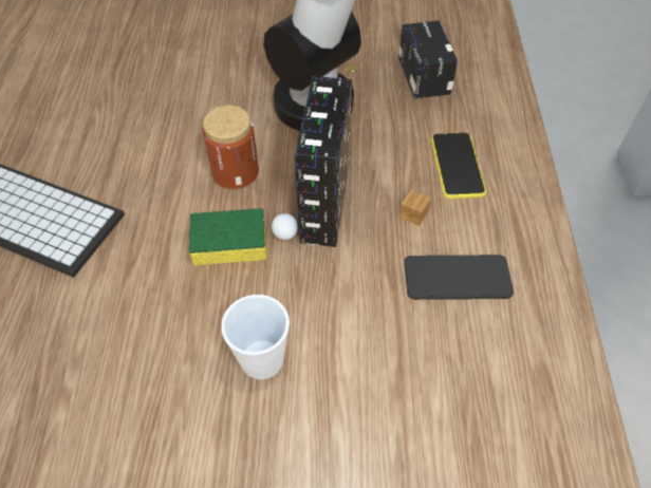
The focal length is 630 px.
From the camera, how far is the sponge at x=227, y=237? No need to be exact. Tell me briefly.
Roughly 92 cm from the viewpoint.
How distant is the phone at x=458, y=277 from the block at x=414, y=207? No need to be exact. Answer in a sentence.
It's about 13 cm.
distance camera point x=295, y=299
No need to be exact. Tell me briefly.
90 cm.
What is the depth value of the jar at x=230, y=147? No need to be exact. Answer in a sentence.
It's about 94 cm away.
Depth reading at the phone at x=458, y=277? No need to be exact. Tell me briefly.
91 cm or so.
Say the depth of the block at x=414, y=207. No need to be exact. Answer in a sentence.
The block at x=414, y=207 sits about 96 cm away.
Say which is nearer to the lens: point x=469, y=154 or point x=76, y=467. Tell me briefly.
Looks like point x=76, y=467.
